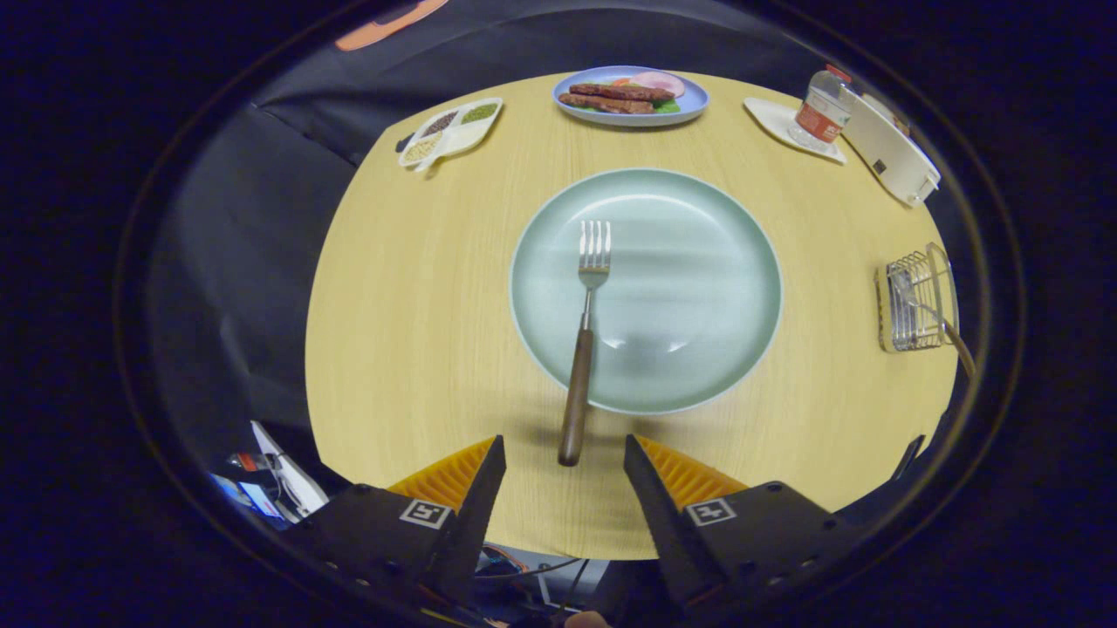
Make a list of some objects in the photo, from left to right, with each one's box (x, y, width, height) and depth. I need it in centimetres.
orange plastic object: [387, 437, 109, 76], 8.9 cm
white divided tray: [399, 98, 104, 73], 29.0 cm
light green plate: [510, 168, 272, 246], 19.9 cm
fork with wooden handle: [558, 221, 53, 246], 22.2 cm
orange plastic object: [635, 435, 113, 76], 8.9 cm

